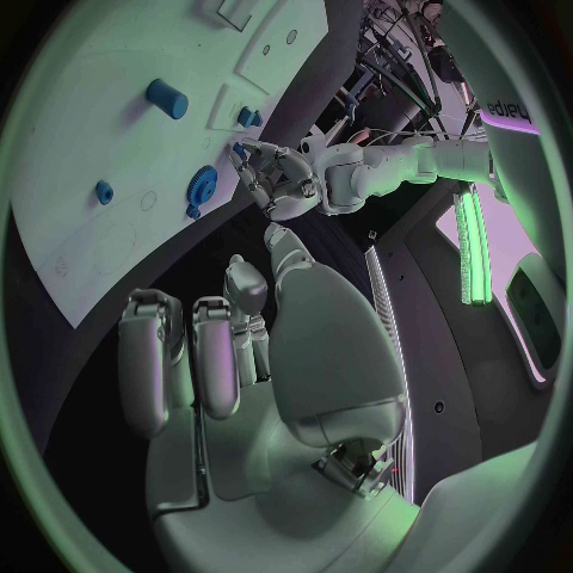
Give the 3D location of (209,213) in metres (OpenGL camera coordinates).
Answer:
(-0.166, 0.135, -0.334)

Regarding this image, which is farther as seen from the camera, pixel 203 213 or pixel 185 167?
pixel 203 213

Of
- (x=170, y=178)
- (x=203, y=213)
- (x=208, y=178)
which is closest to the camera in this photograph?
(x=170, y=178)

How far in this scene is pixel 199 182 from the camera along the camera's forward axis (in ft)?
0.701

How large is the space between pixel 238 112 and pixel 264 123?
0.114 meters

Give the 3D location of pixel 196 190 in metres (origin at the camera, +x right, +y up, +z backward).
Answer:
(-0.136, 0.122, -0.218)

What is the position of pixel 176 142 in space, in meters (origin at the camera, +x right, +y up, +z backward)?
(-0.122, 0.133, -0.133)

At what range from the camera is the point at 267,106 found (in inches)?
9.10

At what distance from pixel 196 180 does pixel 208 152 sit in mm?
40

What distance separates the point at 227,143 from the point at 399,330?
2.157 metres

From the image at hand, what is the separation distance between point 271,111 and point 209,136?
16.4cm

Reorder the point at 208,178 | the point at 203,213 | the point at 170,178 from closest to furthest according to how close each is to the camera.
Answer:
the point at 170,178, the point at 208,178, the point at 203,213

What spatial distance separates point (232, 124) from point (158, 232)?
17.4 cm

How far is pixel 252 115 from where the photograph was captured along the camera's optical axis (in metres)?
0.184

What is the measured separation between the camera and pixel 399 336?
1.588m

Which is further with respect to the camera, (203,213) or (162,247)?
(203,213)

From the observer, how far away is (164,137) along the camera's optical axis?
0.114 metres

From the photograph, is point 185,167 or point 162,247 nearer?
point 185,167

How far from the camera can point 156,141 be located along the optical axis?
109 mm

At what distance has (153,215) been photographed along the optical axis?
172mm

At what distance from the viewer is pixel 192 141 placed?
0.510ft

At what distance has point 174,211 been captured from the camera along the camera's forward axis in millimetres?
215

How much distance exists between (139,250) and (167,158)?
117 mm
